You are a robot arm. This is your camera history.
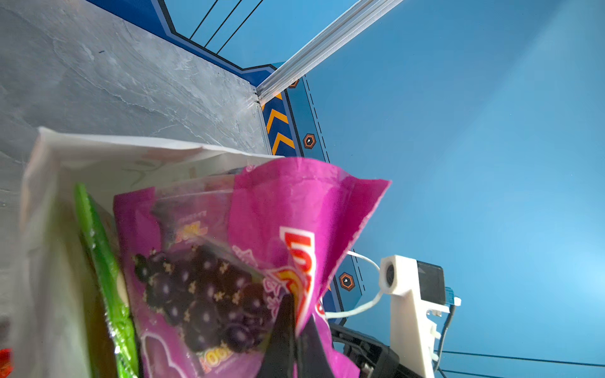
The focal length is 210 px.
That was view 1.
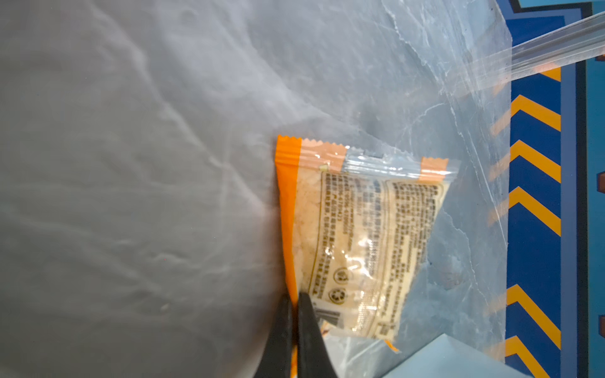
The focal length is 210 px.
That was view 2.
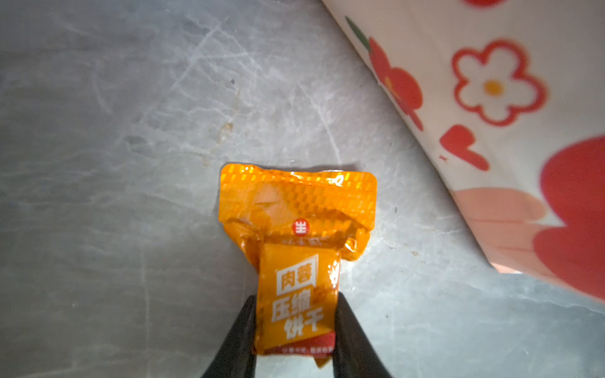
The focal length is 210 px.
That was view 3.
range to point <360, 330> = 6.4 cm
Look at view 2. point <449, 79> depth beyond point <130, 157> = 14.1 cm
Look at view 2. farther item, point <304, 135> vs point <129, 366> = Point <304, 135>
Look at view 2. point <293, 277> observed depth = 9.3 cm
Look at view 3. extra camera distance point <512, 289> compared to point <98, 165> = 3.8 cm
